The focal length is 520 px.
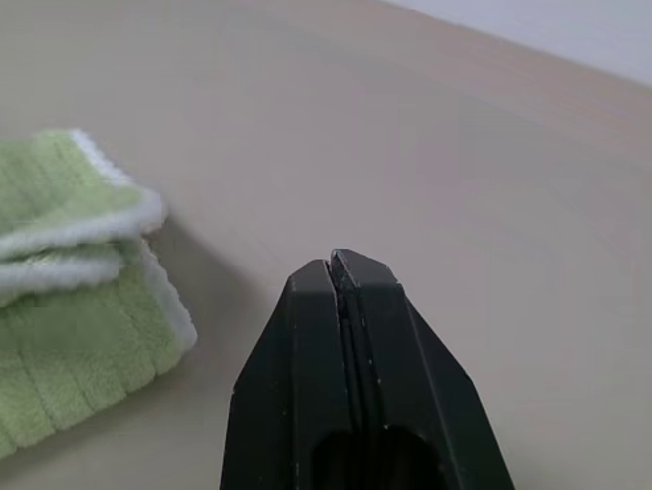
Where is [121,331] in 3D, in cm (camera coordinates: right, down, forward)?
(-7.2, 3.1, 17.9)

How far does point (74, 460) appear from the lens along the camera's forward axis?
6.18 inches

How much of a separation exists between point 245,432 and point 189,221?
0.221 m

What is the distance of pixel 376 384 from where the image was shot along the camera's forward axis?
63 mm

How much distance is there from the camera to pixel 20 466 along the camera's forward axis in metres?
0.153

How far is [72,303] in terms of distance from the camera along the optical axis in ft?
0.580

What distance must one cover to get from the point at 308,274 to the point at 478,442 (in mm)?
36

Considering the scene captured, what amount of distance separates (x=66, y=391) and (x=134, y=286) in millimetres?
43

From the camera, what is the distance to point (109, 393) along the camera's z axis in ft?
0.555

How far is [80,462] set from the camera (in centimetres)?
15.7

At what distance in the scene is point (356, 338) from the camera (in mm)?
70

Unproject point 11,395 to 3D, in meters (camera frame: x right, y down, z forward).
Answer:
(-0.100, 0.048, 0.157)

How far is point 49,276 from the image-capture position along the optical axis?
167 millimetres

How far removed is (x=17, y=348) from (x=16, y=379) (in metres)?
0.011

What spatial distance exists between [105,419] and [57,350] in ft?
0.093

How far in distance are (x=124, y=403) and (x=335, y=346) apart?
13.5 centimetres

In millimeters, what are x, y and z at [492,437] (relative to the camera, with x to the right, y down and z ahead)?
(19, 22, 62)

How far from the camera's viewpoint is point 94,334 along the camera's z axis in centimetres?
17.5
